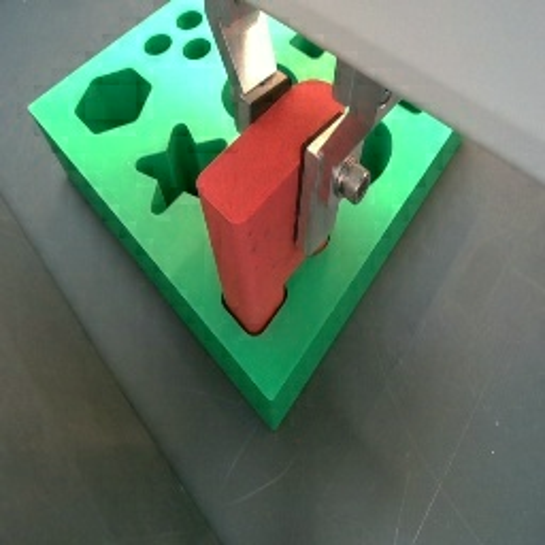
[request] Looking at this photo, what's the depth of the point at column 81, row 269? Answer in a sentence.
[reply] The camera's distance to the point at column 81, row 269 comes out to 23.5 centimeters.
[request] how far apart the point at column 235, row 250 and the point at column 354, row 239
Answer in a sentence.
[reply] Measured in 3D, the distance from the point at column 235, row 250 to the point at column 354, row 239 is 8.1 centimeters.
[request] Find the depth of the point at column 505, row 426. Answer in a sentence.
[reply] The camera is separated from the point at column 505, row 426 by 18.4 centimeters.
